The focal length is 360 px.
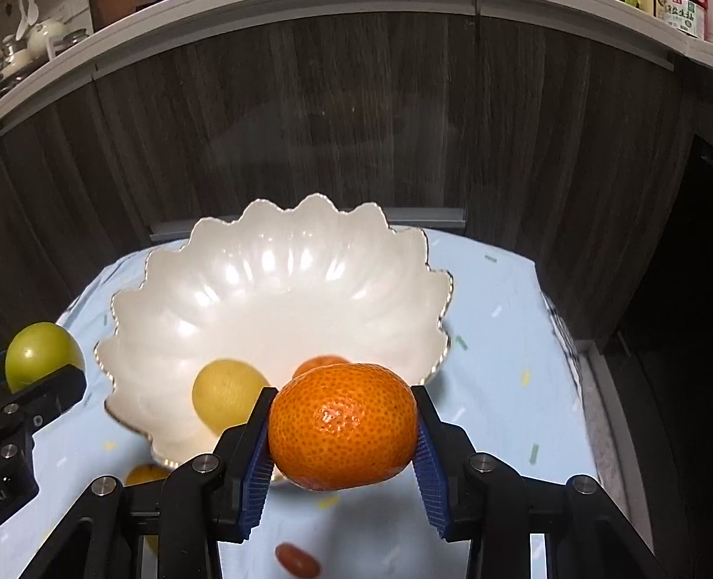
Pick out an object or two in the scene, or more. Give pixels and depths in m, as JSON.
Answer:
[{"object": "mandarin", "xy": [344, 426], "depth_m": 0.083}]

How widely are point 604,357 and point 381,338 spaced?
704 mm

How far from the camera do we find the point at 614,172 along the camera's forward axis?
1.484 ft

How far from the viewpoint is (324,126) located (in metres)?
0.464

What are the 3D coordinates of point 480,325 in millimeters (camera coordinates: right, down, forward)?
(109, 31, 298)

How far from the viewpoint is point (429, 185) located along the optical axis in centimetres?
51.8

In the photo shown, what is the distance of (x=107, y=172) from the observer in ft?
1.651

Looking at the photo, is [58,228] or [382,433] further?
[58,228]

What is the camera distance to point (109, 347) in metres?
0.229

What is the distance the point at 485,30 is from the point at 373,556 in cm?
54.9

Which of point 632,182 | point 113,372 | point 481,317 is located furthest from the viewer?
point 632,182

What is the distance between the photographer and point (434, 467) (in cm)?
7.3

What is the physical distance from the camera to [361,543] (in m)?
0.177

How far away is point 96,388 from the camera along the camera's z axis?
263mm

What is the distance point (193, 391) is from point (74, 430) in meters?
0.158

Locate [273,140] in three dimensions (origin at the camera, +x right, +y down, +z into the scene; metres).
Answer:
(-0.120, -0.220, 0.480)

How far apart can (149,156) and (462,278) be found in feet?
1.696

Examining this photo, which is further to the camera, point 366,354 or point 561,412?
point 366,354
